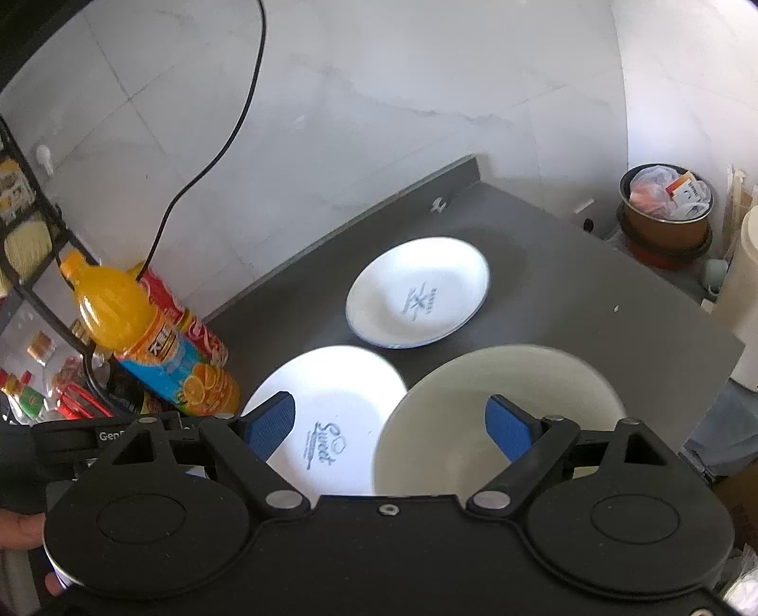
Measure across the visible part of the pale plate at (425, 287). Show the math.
Real size ≈ 17.4 cm
Opposite edges: (350, 326), (484, 259)
Size in pixels = sqrt((484 - 350)^2 + (326 - 259)^2) = 150 px
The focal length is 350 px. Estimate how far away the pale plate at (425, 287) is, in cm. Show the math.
Depth = focal length * real size / size in pixels = 350 * 17.4 / 150 = 40.6 cm
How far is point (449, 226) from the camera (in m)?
0.520
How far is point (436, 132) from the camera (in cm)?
51.1
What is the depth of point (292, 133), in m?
0.423
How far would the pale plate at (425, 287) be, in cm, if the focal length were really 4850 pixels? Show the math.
Depth = focal length * real size / size in pixels = 4850 * 17.4 / 150 = 562.6 cm
